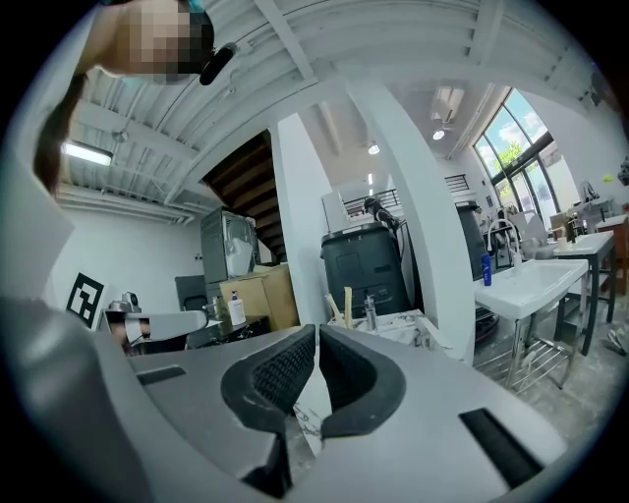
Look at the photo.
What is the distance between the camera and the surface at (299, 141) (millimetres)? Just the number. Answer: 1818
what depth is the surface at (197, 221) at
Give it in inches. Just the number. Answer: 113.9
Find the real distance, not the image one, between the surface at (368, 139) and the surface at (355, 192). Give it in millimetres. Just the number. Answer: 2209
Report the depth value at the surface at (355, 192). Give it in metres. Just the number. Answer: 5.677
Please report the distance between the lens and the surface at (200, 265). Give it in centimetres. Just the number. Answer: 283.9
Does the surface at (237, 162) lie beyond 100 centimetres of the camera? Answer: Yes.
